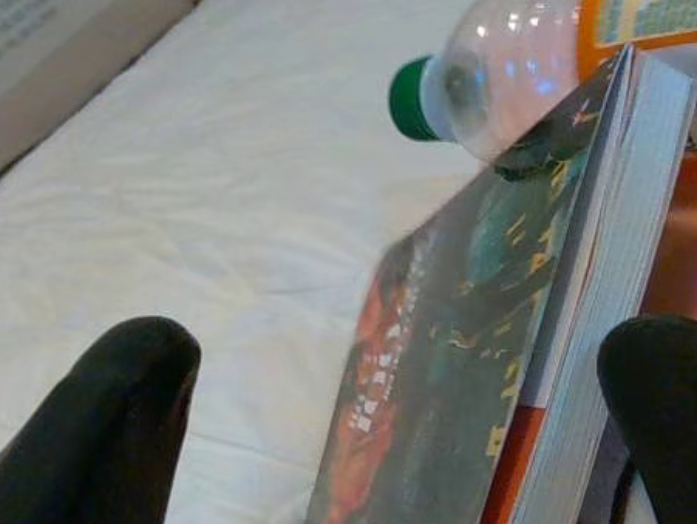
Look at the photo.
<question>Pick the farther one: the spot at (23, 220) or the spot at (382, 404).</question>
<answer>spot at (23, 220)</answer>
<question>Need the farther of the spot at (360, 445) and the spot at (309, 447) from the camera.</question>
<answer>spot at (309, 447)</answer>
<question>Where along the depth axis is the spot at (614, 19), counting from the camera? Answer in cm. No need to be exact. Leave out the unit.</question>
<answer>13</answer>
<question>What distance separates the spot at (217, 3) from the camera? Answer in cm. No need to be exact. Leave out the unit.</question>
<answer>106</answer>
